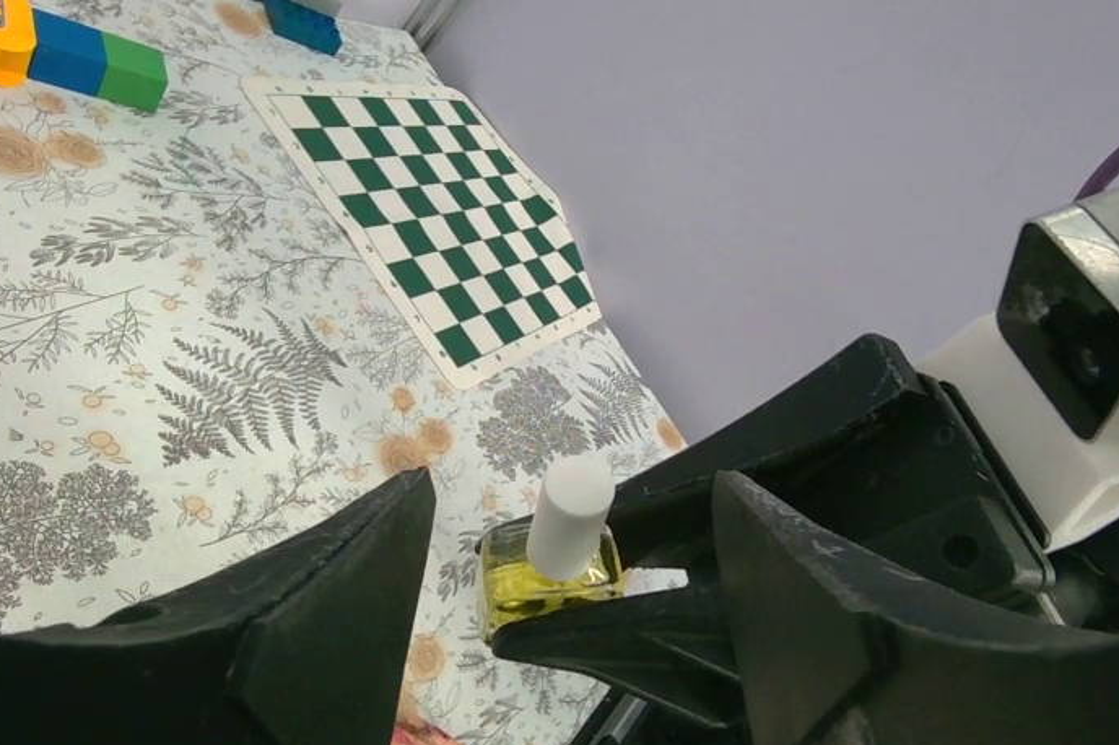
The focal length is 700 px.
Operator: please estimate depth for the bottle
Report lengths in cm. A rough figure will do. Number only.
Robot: 16
